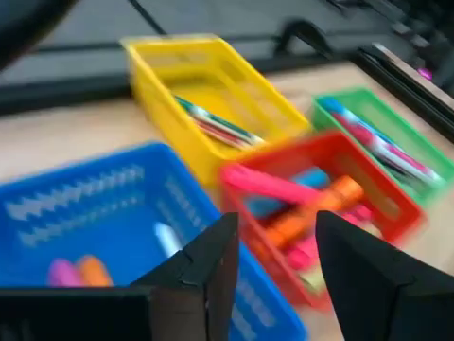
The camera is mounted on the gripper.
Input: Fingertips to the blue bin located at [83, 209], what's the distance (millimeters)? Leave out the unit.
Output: 147
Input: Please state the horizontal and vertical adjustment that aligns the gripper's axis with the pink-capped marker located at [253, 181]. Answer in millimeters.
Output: 10 to the left and 22 down
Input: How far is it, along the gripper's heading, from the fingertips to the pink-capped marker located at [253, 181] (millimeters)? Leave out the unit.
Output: 102
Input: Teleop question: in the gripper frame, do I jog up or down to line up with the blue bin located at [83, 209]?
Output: down
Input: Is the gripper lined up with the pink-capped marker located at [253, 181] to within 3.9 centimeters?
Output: Yes.
